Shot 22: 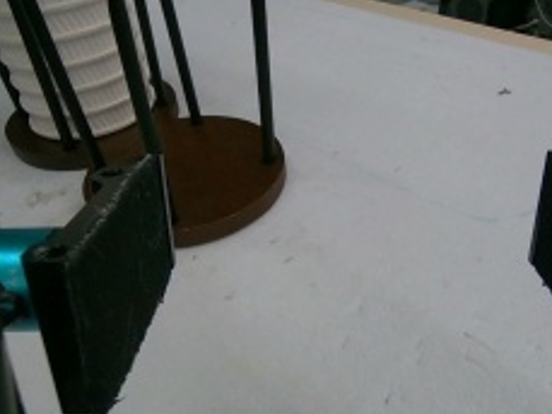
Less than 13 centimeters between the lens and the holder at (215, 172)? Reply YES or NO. NO
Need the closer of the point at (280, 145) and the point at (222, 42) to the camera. The point at (280, 145)
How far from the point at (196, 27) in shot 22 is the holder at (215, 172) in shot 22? ~24.8 centimeters
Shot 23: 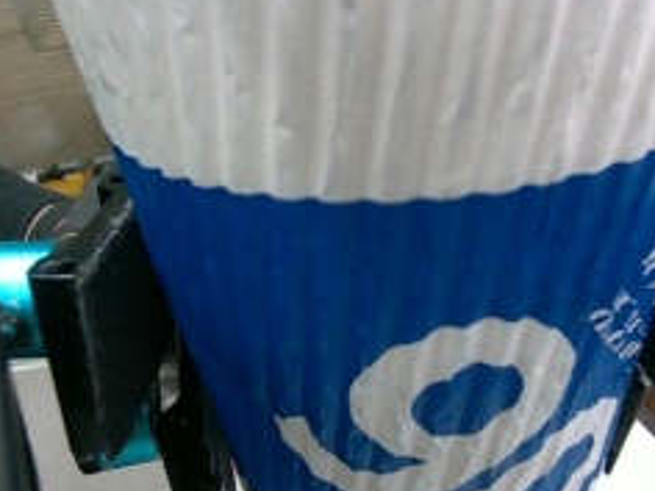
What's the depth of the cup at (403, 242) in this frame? ~5.8 centimeters
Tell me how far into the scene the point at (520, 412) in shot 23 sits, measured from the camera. ~7.4 centimeters
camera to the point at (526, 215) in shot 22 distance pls ~24.6 centimeters
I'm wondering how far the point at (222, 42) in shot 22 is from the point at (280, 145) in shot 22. ~19.3 centimeters
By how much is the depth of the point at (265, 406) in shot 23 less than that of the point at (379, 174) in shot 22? 20.6 centimeters
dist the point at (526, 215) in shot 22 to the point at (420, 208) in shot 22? ~5.1 centimeters
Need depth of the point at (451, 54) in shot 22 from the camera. ~39.3 centimeters
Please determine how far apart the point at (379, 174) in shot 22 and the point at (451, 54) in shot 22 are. ~16.8 centimeters
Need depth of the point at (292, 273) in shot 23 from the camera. ~6.1 centimeters
